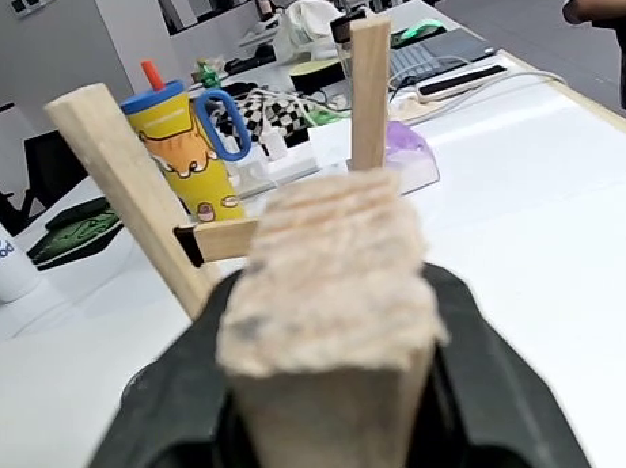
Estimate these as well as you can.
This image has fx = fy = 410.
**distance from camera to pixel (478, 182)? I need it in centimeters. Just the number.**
47.5

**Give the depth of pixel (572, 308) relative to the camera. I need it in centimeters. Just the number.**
28.7

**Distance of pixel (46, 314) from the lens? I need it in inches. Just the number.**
23.2

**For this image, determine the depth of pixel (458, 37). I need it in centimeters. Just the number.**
104.6

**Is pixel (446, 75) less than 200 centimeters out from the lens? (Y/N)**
Y

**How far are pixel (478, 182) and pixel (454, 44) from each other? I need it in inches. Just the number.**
26.3

